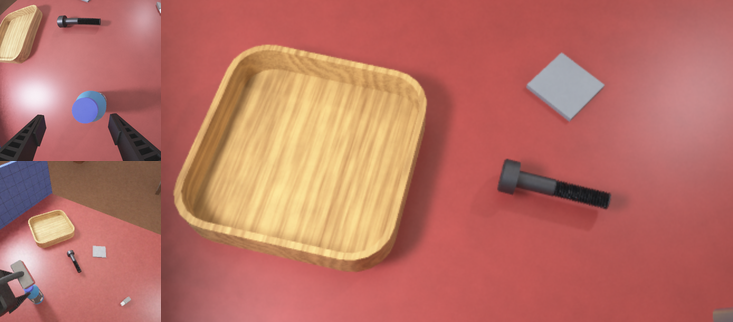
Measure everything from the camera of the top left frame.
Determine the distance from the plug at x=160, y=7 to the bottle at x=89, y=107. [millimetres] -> about 373 millimetres
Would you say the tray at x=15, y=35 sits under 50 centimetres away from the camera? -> yes
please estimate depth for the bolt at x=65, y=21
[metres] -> about 0.269 metres
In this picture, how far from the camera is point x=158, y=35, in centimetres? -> about 22.5 centimetres
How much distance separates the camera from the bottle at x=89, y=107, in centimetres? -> about 11.6 centimetres
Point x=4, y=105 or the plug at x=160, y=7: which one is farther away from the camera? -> point x=4, y=105
